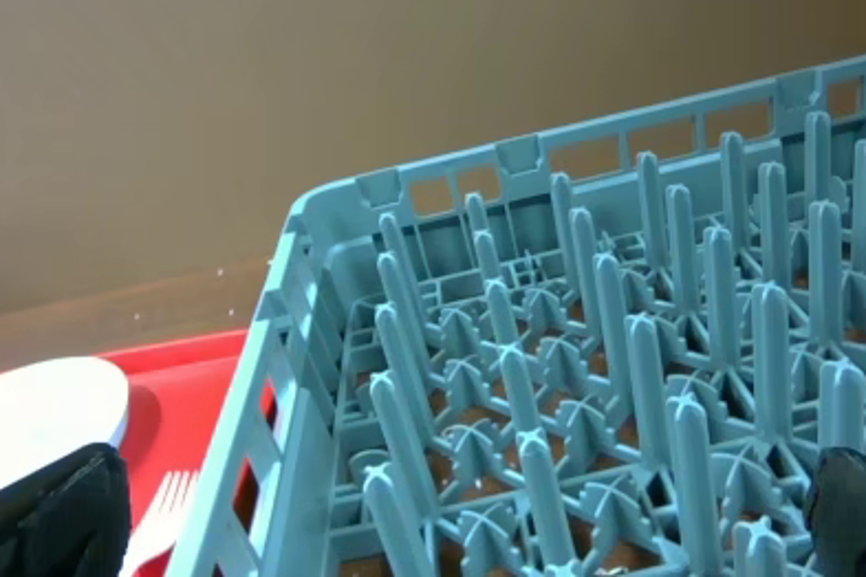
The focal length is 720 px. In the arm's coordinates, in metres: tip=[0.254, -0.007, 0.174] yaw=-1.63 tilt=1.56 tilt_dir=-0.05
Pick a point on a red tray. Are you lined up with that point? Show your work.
Red tray: pixel (179, 371)
Spot straight below the gripper: below the picture
Error right in the picture ≈ -0.248 m
Error up in the picture ≈ 0.327 m
Picture right, in the arm's axes = (cos(yaw), sin(yaw)) = (cos(-1.63), sin(-1.63)) = (-0.059, -0.998)
Picture up, in the arm's axes = (-sin(yaw), cos(yaw)) = (0.998, -0.059)
Move = error right · picture right + error up · picture up = -0.248 · (-0.059, -0.998) + 0.327 · (0.998, -0.059) = (0.341, 0.228) m
Target = tip + move = (0.254, -0.007) + (0.341, 0.228) = (0.595, 0.221) m
Length of the move = √(0.341² + 0.228²) = 0.410 m
Lined up (within 0.02 m)? 0.410 ≥ 0.02, so no
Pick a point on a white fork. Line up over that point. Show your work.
White fork: pixel (155, 525)
Spot straight below the gripper: below the picture
Error right in the picture ≈ -0.201 m
Error up in the picture ≈ 0.183 m
Picture right, in the arm's axes = (cos(yaw), sin(yaw)) = (cos(-1.63), sin(-1.63)) = (-0.059, -0.998)
Picture up, in the arm's axes = (-sin(yaw), cos(yaw)) = (0.998, -0.059)
Move = error right · picture right + error up · picture up = -0.201 · (-0.059, -0.998) + 0.183 · (0.998, -0.059) = (0.194, 0.190) m
Target = tip + move = (0.254, -0.007) + (0.194, 0.190) = (0.448, 0.183) m
Length of the move = √(0.194² + 0.190²) = 0.272 m
Already lined up (within 0.02 m)? 0.272 ≥ 0.02, so no
